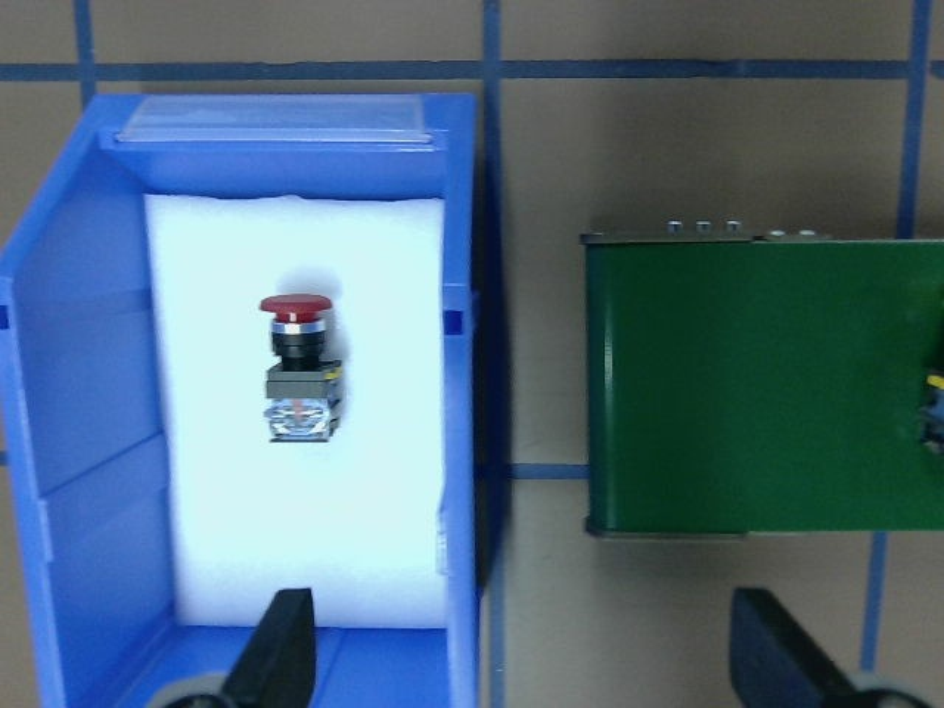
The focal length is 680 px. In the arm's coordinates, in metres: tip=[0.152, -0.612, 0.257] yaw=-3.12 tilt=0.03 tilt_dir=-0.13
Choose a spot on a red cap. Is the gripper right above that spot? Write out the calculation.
Red cap: at (300, 306)
Spot straight below the gripper: (514, 406)
Error right in the image ≈ -0.116 m
Error up in the image ≈ 0.064 m
Image right, in the arm's axes = (cos(yaw), sin(yaw)) = (cos(-3.12), sin(-3.12)) = (-1.000, -0.022)
Image up, in the arm's axes = (-sin(yaw), cos(yaw)) = (0.022, -1.000)
Move = error right × image right + error up × image up = -0.116 × (-1.000, -0.022) + 0.064 × (0.022, -1.000) = (0.117, -0.061) m
Target = tip + move = (0.152, -0.612) + (0.117, -0.061) = (0.269, -0.673) m
Distance to move = √(0.117² + (-0.061)²) = 0.132 m
Lined up (within 0.02 m)? 0.132 ≥ 0.02, so no
